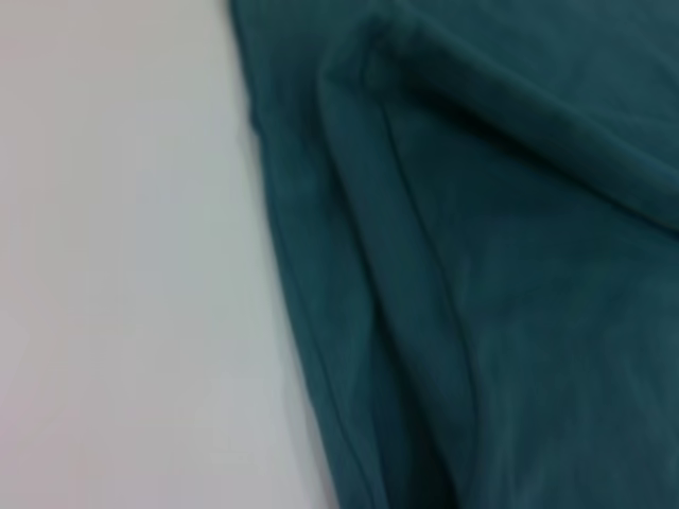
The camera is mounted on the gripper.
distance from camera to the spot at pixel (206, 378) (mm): 196
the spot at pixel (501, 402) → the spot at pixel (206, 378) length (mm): 101
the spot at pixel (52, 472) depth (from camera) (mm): 174
